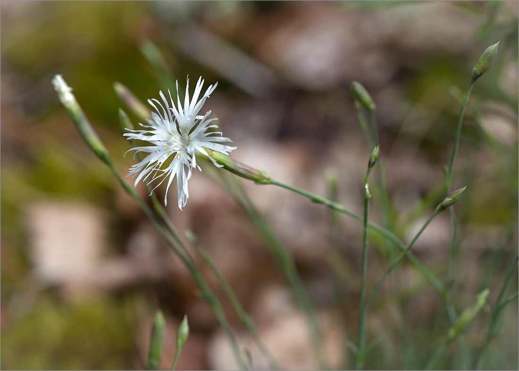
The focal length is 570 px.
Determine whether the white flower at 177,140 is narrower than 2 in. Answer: yes
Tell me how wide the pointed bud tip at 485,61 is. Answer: 0.1 in
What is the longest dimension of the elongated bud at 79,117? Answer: 0.9 in
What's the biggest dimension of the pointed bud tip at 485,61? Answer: 0.4 in
